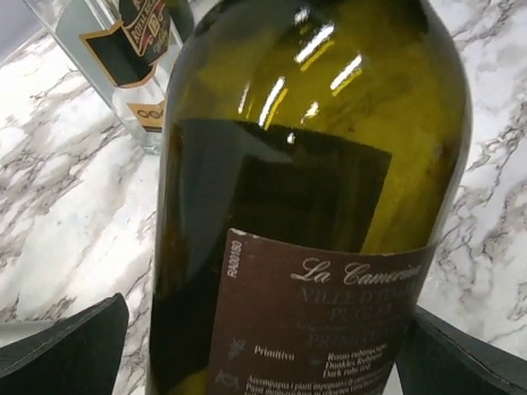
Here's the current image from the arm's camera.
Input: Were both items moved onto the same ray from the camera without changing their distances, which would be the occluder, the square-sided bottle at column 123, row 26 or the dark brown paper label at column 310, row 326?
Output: the dark brown paper label
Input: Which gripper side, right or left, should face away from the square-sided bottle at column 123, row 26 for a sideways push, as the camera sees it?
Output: right
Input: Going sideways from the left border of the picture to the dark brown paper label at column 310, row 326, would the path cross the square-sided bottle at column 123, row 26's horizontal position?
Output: yes
